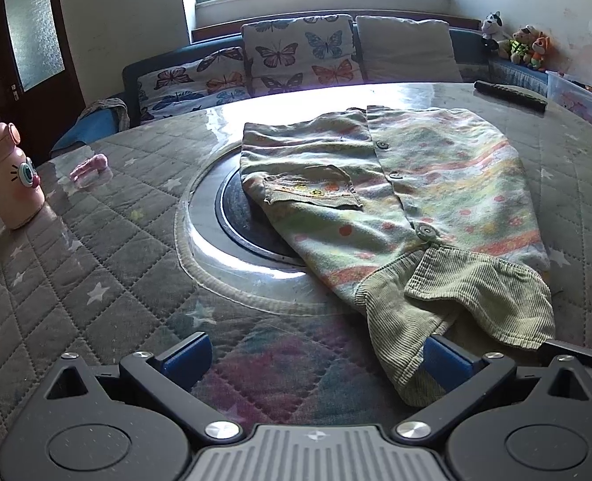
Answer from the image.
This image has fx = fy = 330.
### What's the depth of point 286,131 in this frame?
About 0.43 m.

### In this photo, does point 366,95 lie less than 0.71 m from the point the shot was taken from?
Yes

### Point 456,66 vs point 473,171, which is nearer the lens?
Point 473,171 is nearer the lens.

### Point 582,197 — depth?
I'd say 0.26 m.

